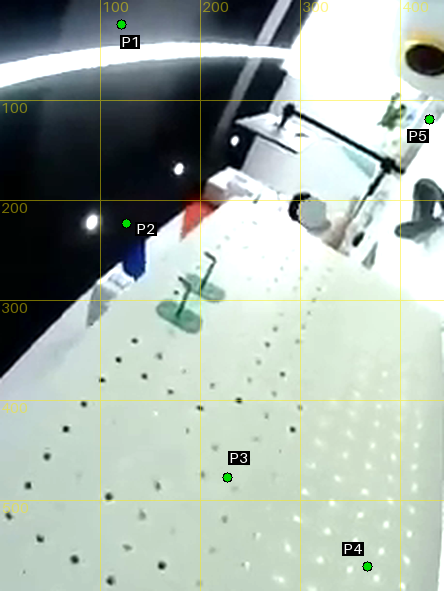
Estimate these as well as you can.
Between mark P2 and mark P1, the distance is 7.3 ft.
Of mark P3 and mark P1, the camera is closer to mark P3.
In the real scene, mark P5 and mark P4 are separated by 11.5 ft, point to point.
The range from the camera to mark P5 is 9.5 ft.
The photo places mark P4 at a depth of 0.8 ft.
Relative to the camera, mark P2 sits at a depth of 14.2 ft.
